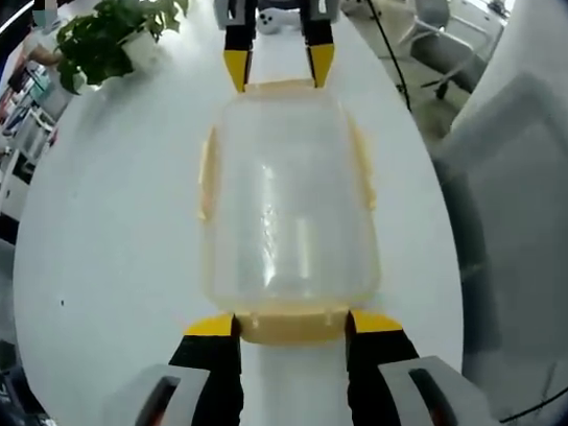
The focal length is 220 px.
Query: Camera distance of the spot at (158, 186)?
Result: Roughly 25.4 centimeters
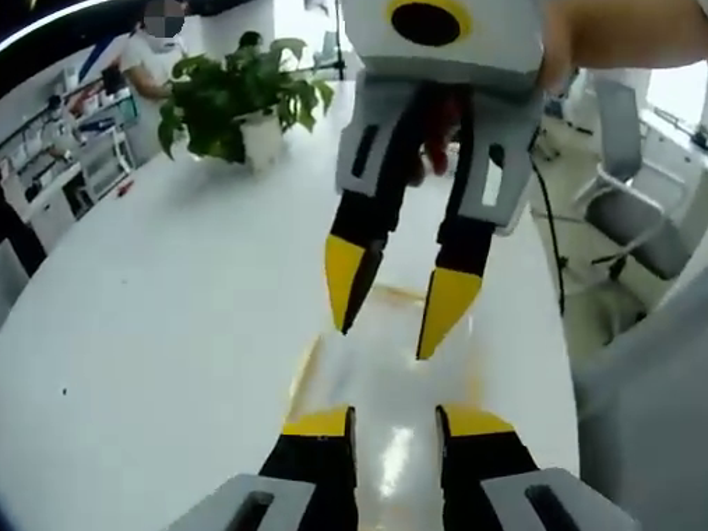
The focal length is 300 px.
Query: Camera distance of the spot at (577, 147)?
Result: Roughly 257.9 centimeters
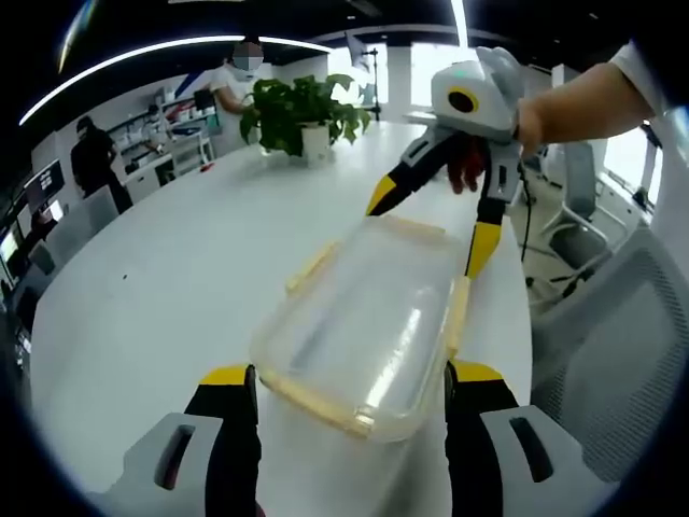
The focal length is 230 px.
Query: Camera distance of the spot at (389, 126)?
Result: Roughly 128.3 centimeters
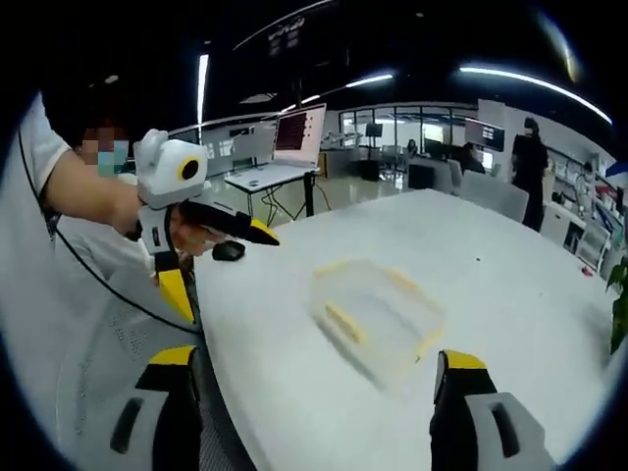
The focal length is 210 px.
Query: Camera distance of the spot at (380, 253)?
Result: Roughly 46.4 centimeters
